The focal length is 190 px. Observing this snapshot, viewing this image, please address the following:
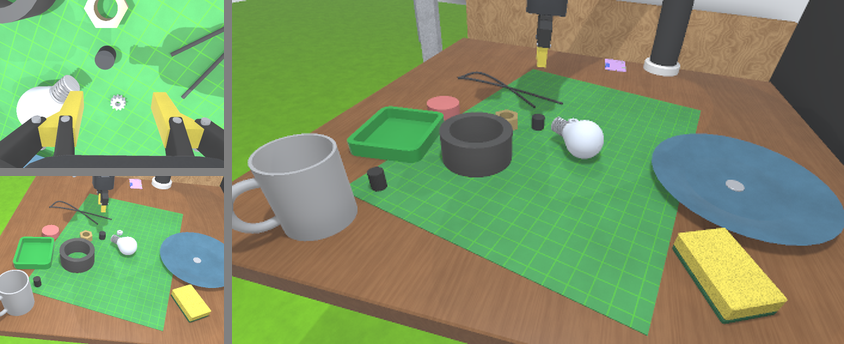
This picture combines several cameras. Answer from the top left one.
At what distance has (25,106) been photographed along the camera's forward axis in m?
0.214

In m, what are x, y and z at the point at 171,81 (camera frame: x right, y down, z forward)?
(0.074, -0.003, 0.235)

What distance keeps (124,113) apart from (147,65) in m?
0.078

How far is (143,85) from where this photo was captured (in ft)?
0.795

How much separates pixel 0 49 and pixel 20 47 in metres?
0.029

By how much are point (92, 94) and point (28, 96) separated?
0.080m

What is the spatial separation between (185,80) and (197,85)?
1.7cm

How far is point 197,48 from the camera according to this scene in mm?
214

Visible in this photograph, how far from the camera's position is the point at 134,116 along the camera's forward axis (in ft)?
0.871

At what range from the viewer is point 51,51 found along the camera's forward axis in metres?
0.235

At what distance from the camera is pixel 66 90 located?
21.0 centimetres

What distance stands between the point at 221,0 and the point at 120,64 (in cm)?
12.4

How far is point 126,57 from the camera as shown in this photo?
228mm

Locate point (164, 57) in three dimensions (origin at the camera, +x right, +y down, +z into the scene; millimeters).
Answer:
(63, -31, 223)

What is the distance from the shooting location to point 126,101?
0.256 meters

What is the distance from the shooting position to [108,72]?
0.240 m

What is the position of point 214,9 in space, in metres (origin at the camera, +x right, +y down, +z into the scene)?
(0.106, -0.077, 0.195)
